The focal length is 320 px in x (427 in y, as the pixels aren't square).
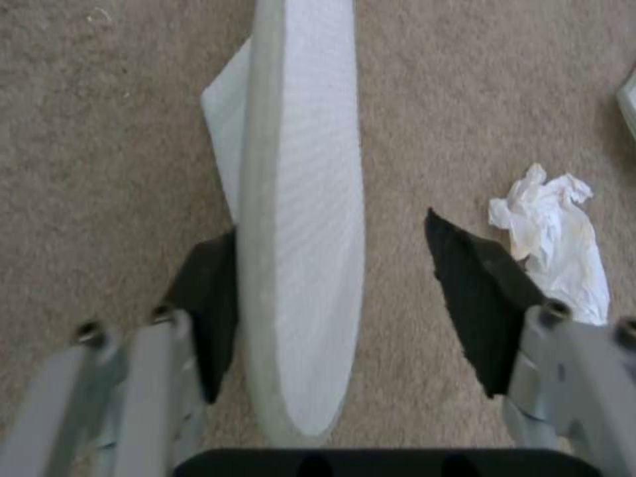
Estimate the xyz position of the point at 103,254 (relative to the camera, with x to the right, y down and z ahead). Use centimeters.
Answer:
(-9.9, 0.5, 14.5)

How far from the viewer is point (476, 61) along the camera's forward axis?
0.927 ft

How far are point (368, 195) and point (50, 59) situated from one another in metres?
0.177

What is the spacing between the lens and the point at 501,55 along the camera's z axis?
0.300 m

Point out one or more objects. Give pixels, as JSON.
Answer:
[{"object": "white slipper", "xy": [301, 219]}]

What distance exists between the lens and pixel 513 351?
8.5 centimetres

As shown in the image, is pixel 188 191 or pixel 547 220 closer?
pixel 188 191

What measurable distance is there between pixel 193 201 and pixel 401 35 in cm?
18.5

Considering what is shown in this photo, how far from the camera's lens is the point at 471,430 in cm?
20.6

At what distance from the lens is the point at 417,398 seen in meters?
0.195

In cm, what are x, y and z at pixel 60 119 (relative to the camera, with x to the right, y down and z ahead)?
(-12.2, -4.2, 15.1)

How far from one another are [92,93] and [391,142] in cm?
17.6

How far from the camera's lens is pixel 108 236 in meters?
0.147

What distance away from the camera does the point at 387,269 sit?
20.4 cm

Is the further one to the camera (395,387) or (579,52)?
(579,52)

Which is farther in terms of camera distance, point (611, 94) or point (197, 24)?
point (611, 94)

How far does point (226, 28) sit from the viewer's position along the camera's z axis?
0.623 feet

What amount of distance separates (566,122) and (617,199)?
3.20 inches
